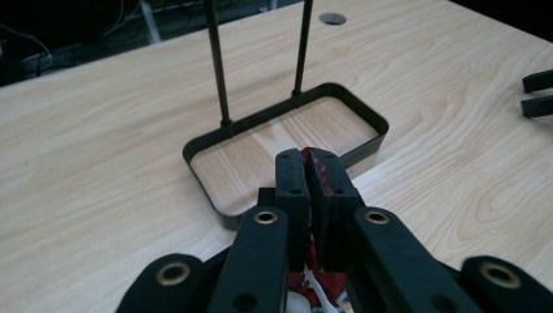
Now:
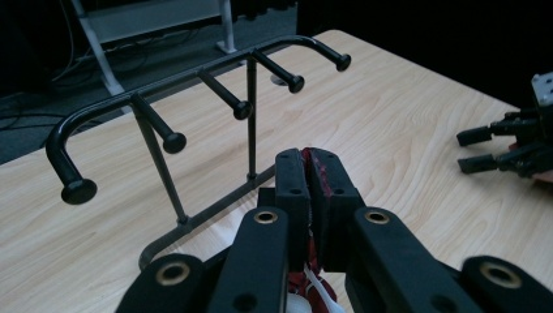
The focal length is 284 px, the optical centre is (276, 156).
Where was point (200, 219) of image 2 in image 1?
[241, 127]
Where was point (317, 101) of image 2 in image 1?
[367, 40]
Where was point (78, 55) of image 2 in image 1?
[126, 14]
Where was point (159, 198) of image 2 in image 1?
[202, 110]
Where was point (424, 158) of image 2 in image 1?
[481, 100]
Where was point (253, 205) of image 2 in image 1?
[295, 122]
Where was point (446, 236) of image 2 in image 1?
[500, 172]
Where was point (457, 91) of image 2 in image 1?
[526, 41]
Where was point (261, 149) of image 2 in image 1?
[307, 76]
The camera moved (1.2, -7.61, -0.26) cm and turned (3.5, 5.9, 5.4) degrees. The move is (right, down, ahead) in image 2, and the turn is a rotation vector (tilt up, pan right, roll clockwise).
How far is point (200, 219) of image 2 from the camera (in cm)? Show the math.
In image 1: (241, 127)
Lens distortion: small
With the camera's turn undone = (241, 127) rotated by (-3.5, -5.9, -5.4) degrees = (209, 149)
Parallax in y = 149 − 219 = -70 px
Pixels from centre = 149 − 156 = -7 px
Depth = (focal length × move down − pixels from centre × move ahead) ÷ parallax = (284 × (-7.61) − (-7) × (-0.26)) ÷ (-70) = (-2161.24 − 1.82) ÷ (-70) = -2163.06 ÷ (-70) = 30.9 cm
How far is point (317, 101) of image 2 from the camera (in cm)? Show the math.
In image 1: (367, 40)
Lens distortion: small
With the camera's turn undone = (367, 40) rotated by (-3.5, -5.9, -5.4) degrees = (324, 56)
Parallax in y = 56 − 101 = -45 px
Pixels from centre = 56 − 156 = -100 px
Depth = (focal length × move down − pixels from centre × move ahead) ÷ parallax = (284 × (-7.61) − (-100) × (-0.26)) ÷ (-45) = (-2161.24 − 26) ÷ (-45) = -2187.24 ÷ (-45) = 48.6 cm
